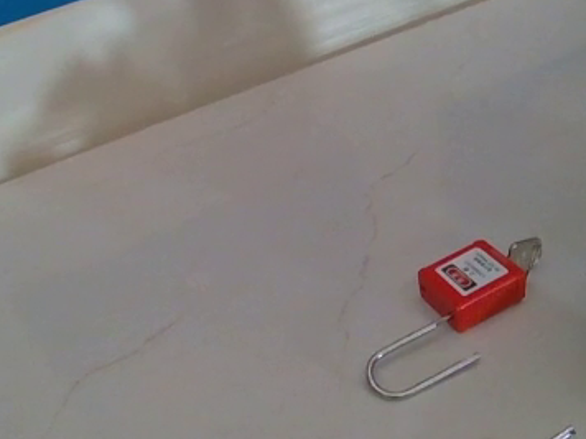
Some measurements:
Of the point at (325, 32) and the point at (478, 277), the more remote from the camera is the point at (325, 32).
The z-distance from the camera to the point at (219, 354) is 0.37 meters.
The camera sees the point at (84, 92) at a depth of 0.60 meters.
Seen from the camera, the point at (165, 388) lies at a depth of 0.35 meters.
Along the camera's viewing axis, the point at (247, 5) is 0.63 meters out.
